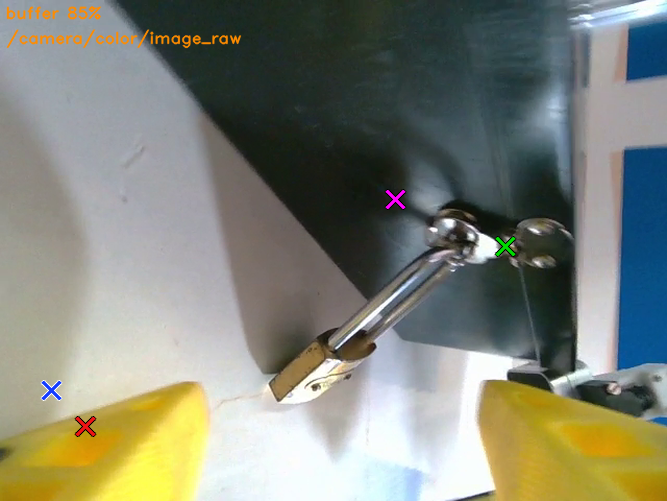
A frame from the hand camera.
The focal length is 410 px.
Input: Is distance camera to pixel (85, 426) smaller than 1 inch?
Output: No
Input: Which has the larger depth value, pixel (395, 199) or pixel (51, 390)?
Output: Pixel (395, 199)
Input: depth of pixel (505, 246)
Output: Around 4.3 inches
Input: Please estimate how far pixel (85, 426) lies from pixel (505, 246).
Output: Around 4.1 inches
